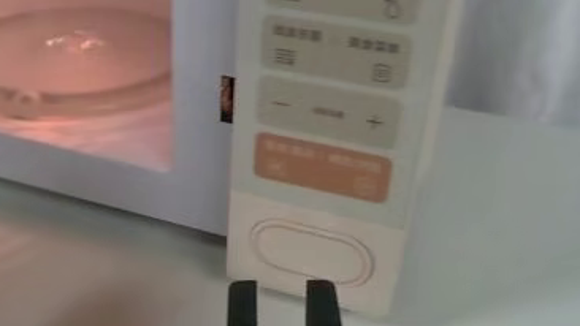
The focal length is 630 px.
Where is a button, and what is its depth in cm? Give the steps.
Position in the image: (320, 109)
Endpoints: (259, 97), (397, 125)
Size in the image = √((397 − 259)² + (125 − 97)²) = 141 px
Actual size ≈ 5.7 cm
Distance from the camera = focal length × actual size ÷ size in the image = 630 × 5.7 ÷ 141 = 25.5 cm
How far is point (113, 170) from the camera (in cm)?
34.2
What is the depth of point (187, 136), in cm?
29.3
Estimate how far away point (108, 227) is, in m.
0.359
